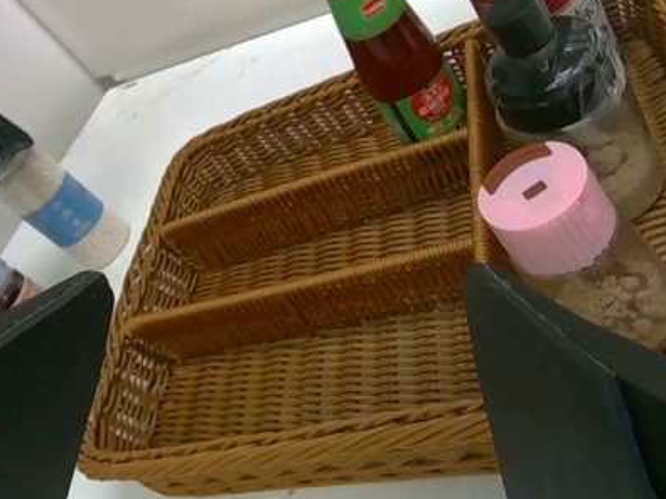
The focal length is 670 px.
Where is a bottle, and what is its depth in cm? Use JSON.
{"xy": [400, 64], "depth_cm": 38.5}
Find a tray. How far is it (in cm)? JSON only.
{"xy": [289, 351], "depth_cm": 43.1}
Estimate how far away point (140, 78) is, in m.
0.98
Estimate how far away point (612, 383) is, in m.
0.08
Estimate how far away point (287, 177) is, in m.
0.56
